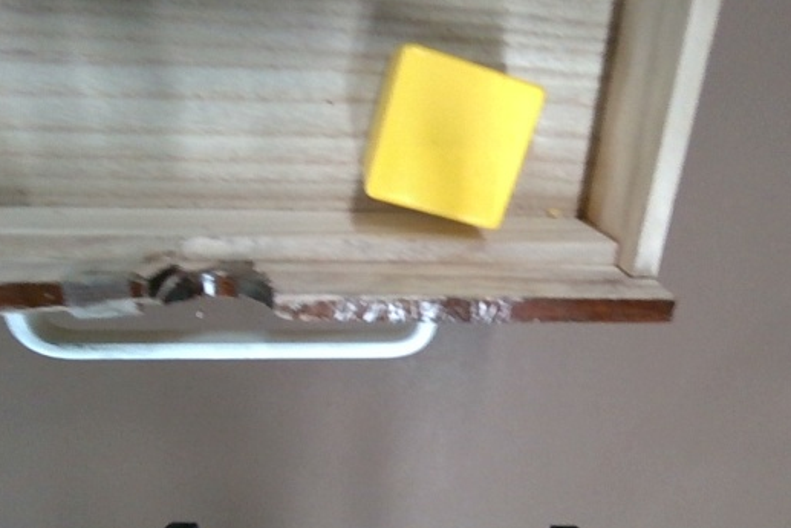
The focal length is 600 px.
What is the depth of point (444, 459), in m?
0.448
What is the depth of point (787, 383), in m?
0.458
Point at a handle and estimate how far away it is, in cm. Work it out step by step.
Pixel: (372, 342)
Edge pixels: (14, 336), (425, 344)
Apparent size = √((425 − 14)² + (344 − 336)²) = 411 px
Actual size ≈ 16.0 cm
Distance from the camera = focal length × actual size ÷ apparent size = 600 × 16.0 ÷ 411 = 23.4 cm
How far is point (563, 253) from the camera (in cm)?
23.0
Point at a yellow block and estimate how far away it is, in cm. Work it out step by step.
Pixel: (455, 123)
Edge pixels: (424, 211), (473, 63)
Apparent size = √((473 − 424)² + (211 − 63)²) = 156 px
Actual size ≈ 5.0 cm
Distance from the camera = focal length × actual size ÷ apparent size = 600 × 5.0 ÷ 156 = 19.2 cm
